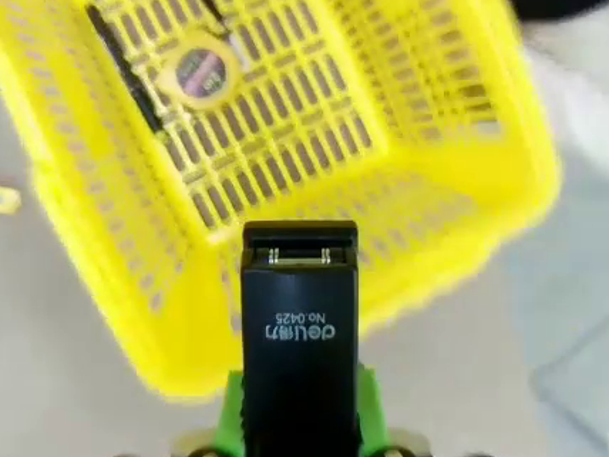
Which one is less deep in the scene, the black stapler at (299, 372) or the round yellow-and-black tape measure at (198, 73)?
The black stapler.
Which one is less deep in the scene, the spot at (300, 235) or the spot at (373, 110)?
The spot at (300, 235).
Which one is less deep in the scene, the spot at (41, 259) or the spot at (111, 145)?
The spot at (111, 145).
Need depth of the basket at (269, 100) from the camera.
Approx. 42.2 centimetres.
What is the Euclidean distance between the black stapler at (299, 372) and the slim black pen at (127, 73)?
Approx. 35.3 centimetres.
